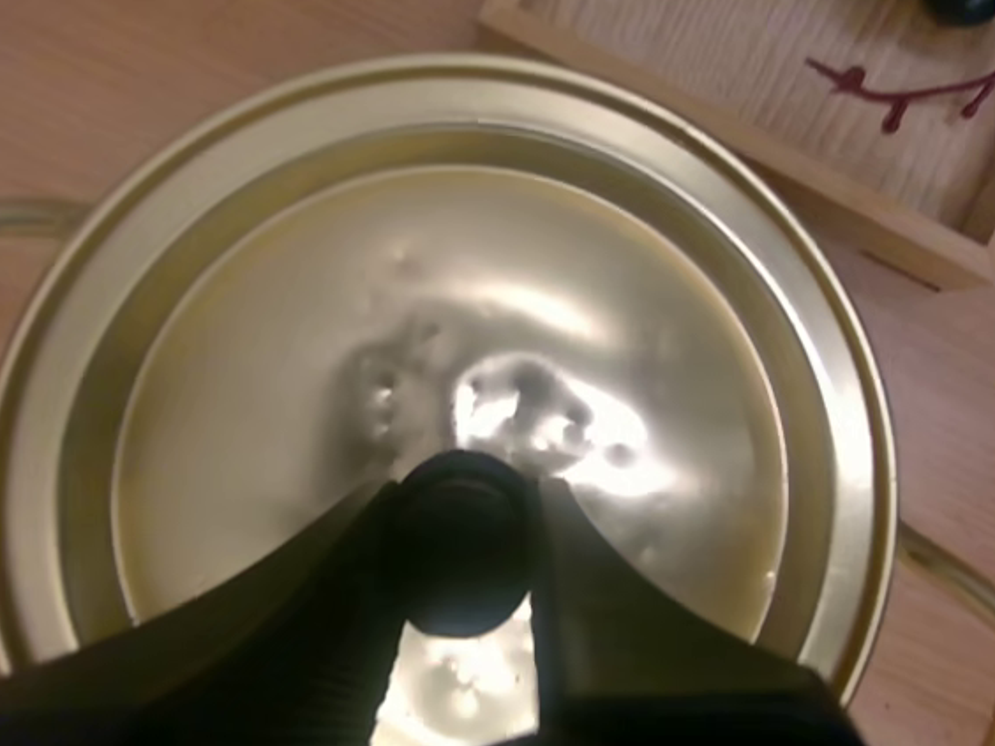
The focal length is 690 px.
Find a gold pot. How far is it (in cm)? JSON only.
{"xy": [396, 261], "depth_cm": 13.9}
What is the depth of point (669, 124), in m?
0.130
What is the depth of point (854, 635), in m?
0.140
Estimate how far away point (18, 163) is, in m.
0.192
